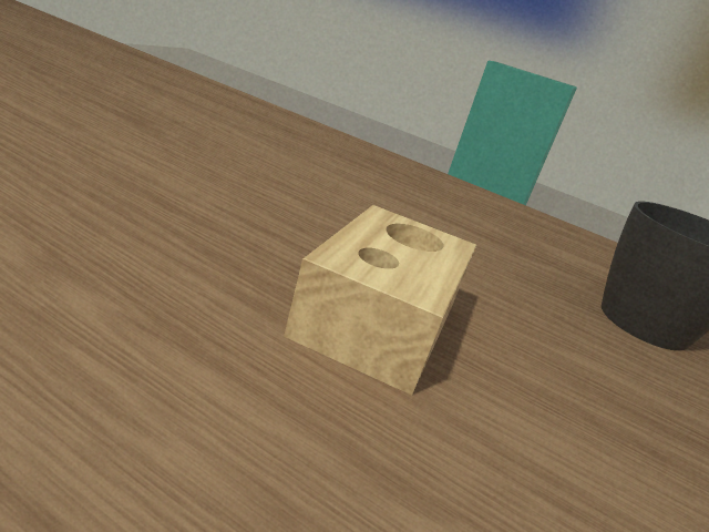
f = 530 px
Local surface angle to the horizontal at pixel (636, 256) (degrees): 82
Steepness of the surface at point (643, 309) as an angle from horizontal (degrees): 77
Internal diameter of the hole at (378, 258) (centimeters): 2.1
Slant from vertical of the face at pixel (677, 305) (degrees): 10
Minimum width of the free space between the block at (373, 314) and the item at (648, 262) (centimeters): 11.7
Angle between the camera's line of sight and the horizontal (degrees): 26
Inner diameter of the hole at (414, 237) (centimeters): 3.3
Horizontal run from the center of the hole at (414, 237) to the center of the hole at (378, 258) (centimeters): 4.4
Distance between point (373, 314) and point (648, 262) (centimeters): 20.7
